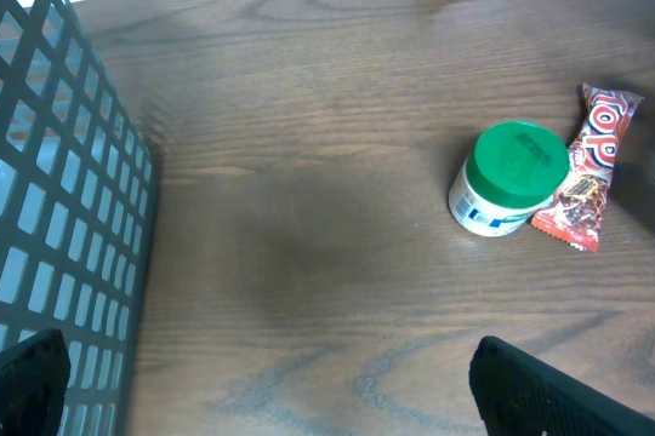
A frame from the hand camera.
I'm about to grab the jar located at (514, 168). How wide is it? I need it in mm. Number only.
Answer: 66
how far away is the jar located at (514, 168) from the camera in this shot
I need it in mm. Number only.
Answer: 288
what length is the jar located at (514, 168)
I need it in mm. Number only.
Answer: 99
